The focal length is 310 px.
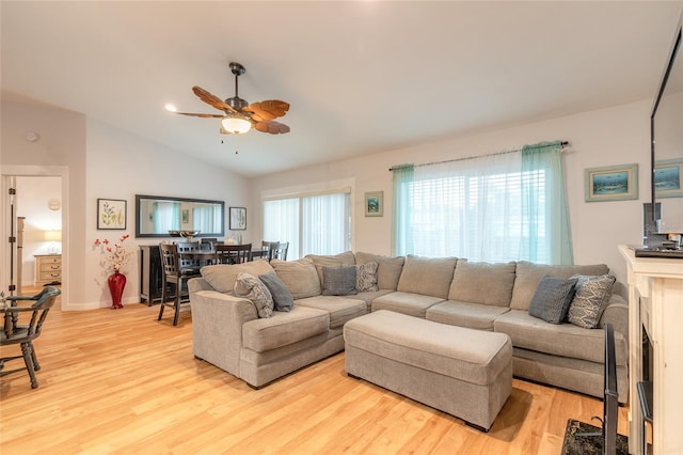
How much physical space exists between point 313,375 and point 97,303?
13.6 feet

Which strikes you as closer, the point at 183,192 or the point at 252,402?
the point at 252,402

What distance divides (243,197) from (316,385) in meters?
5.22

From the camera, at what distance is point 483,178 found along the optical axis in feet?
12.0

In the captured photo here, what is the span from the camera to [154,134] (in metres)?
5.06

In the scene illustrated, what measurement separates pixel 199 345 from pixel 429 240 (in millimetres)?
2950

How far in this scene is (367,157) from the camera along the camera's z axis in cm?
484

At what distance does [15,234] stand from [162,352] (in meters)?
3.95

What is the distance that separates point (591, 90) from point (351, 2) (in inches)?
88.4

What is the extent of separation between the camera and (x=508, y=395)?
214 cm

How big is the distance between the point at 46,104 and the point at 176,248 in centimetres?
285

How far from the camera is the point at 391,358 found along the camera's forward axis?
2254 mm

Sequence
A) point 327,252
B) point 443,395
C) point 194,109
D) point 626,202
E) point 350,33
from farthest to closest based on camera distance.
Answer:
point 327,252 > point 194,109 > point 626,202 > point 350,33 > point 443,395

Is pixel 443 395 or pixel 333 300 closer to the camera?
pixel 443 395

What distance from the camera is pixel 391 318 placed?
259 cm

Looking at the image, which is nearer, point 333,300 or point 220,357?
point 220,357

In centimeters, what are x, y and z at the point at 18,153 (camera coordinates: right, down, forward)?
(-469, -108, 448)

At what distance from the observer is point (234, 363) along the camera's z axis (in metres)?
2.51

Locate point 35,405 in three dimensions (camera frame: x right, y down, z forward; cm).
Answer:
(-211, 123, 213)

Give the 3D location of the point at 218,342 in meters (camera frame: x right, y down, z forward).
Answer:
(-1.06, 0.98, 2.64)

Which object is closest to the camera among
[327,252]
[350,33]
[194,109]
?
[350,33]

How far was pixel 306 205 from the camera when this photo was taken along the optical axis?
5.74 meters

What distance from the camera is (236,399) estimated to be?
2213 mm
